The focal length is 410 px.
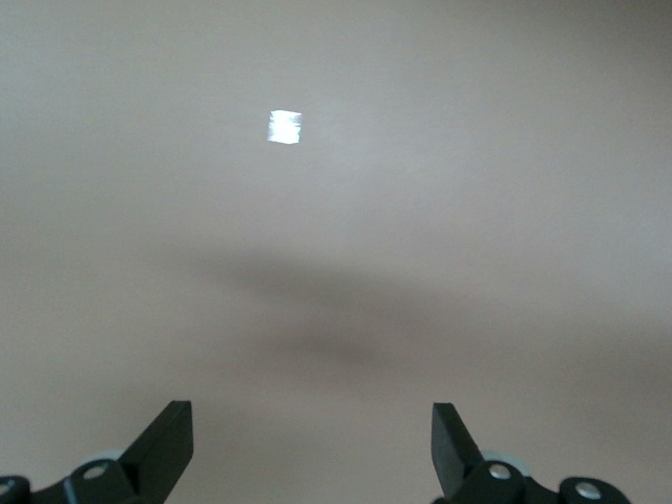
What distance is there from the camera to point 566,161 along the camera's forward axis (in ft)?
1.342

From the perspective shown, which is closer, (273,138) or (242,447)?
(273,138)

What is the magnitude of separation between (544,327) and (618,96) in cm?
24.5

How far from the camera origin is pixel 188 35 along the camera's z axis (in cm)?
39.1

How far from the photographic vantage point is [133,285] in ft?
1.422

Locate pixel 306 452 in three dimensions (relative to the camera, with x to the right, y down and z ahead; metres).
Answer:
(-0.038, 0.224, 0.464)

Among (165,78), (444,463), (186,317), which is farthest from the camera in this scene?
(186,317)

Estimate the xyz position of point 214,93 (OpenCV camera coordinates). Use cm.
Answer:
(-12.3, -16.1, 40.0)

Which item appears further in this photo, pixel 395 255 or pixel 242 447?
pixel 242 447

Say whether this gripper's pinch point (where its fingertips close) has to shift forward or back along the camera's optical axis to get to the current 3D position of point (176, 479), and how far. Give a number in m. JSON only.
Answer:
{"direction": "back", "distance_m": 0.026}

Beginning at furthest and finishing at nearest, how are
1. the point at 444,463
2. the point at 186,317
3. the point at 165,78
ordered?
the point at 186,317 > the point at 165,78 > the point at 444,463

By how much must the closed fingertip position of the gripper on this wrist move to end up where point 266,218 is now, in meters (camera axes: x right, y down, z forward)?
(-0.065, -0.101, 0.257)

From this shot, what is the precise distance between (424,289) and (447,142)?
0.153 meters

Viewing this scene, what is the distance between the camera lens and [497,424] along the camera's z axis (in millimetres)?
458

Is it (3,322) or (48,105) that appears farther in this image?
(3,322)

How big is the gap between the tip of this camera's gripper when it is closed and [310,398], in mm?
306

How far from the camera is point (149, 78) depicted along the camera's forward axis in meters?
0.398

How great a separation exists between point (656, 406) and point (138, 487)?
546 millimetres

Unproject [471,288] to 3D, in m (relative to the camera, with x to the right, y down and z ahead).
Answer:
(0.141, 0.034, 0.432)

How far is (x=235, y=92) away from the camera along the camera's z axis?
40.0 cm

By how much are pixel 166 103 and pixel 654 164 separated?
0.495 metres

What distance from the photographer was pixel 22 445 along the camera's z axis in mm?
466

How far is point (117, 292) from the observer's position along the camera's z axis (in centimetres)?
43.5

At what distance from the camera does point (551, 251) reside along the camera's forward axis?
0.425 m

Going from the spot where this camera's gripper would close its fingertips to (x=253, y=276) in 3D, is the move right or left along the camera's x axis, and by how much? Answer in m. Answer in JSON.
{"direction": "left", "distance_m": 0.080}

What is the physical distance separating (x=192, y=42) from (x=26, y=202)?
0.783 feet

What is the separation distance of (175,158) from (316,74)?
0.164 m
